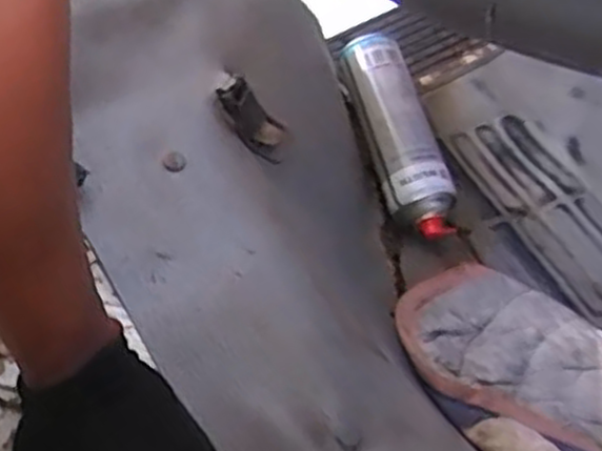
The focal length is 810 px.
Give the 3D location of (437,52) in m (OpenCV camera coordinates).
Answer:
(0.157, -0.203, 0.974)

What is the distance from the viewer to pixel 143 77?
59.7cm

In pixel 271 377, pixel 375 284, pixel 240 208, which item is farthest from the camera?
pixel 375 284

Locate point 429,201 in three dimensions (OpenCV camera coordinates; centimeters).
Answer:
(12.2, -2.3, 80.2)

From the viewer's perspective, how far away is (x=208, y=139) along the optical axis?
59.1 cm

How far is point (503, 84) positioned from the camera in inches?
35.85

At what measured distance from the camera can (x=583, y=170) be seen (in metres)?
0.87

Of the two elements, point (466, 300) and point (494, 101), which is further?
point (494, 101)

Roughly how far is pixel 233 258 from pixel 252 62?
17.8 cm

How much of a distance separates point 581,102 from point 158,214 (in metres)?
0.54

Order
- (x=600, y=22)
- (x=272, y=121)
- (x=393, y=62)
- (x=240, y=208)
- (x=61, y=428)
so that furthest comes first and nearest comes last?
(x=393, y=62)
(x=272, y=121)
(x=240, y=208)
(x=61, y=428)
(x=600, y=22)

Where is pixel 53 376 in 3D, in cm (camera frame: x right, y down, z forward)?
(-13.0, 8.0, 41.8)

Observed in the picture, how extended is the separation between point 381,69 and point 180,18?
0.911 feet

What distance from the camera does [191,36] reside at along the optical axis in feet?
2.02

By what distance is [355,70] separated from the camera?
2.769ft

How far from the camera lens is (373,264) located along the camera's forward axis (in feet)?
2.52

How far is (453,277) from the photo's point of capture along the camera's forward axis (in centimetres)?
79.4

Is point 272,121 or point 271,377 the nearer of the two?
point 271,377

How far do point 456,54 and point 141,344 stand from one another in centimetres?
60.6

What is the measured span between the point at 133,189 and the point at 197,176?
0.05 meters

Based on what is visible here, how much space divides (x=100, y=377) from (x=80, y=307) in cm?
5.1

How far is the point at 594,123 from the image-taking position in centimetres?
88.7

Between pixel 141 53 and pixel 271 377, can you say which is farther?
pixel 141 53
